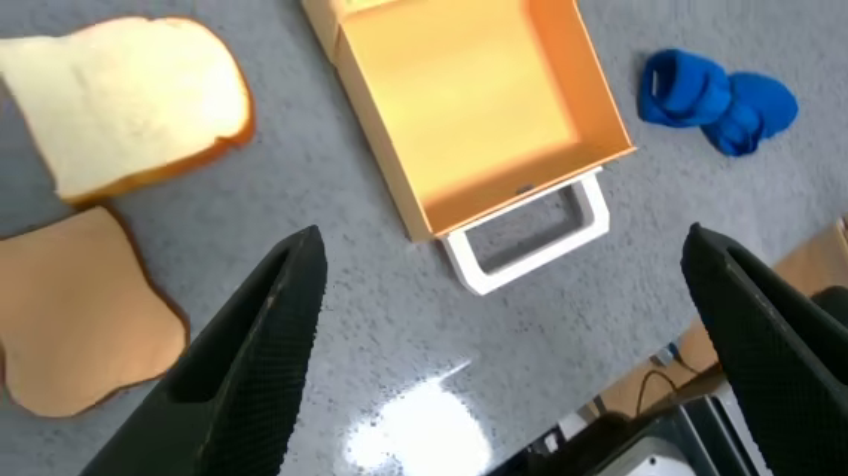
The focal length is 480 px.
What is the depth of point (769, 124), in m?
0.49
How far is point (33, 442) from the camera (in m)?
0.30
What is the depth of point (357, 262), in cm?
37.5
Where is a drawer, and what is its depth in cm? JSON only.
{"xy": [476, 104], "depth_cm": 41.6}
